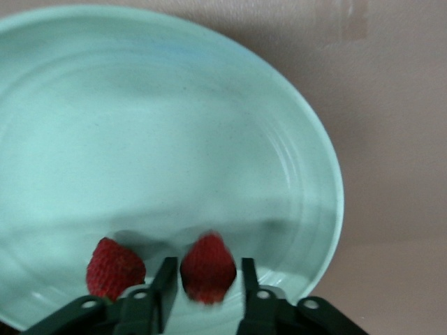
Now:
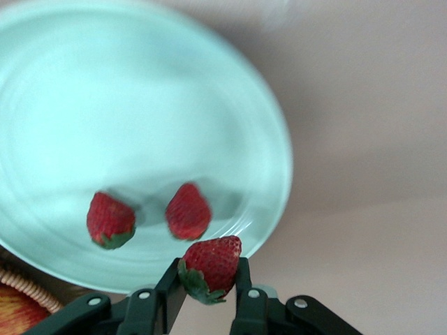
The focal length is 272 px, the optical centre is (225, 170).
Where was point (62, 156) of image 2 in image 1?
[60, 197]
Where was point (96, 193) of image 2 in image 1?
[101, 240]
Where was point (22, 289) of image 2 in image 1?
out of view
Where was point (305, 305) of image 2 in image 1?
on the gripper
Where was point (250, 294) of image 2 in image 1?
on the gripper
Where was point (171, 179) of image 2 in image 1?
[188, 226]
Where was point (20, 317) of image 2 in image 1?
out of view
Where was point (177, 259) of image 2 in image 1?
on the gripper
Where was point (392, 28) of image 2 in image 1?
out of view
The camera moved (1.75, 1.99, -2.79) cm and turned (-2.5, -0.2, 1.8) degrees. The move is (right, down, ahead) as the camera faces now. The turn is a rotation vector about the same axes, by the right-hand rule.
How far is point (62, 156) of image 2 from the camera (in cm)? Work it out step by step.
In image 1: (60, 197)
Lens distortion: small
Corrected for the turn = (60, 197) rotated by (2.5, 0.2, -1.8) degrees = (63, 190)
Parallax in y = 190 − 156 = 34 px
Pixels from centre = 190 − 170 = 20 px
Depth = (focal length × move down − pixels from centre × move ahead) ÷ parallax = (272 × 1.99 − 20 × (-2.79)) ÷ 34 = (541.28 − (-55.8)) ÷ 34 = 597.08 ÷ 34 = 17.6 cm
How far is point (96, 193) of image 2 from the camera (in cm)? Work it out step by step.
In image 1: (101, 240)
Lens distortion: small
Corrected for the turn = (101, 240) rotated by (2.5, 0.2, -1.8) degrees = (105, 231)
Parallax in y = 231 − 193 = 38 px
Pixels from centre = 231 − 170 = 61 px
Depth = (focal length × move down − pixels from centre × move ahead) ÷ parallax = (272 × 1.99 − 61 × (-2.79)) ÷ 38 = (541.28 − (-170.19)) ÷ 38 = 711.47 ÷ 38 = 18.7 cm
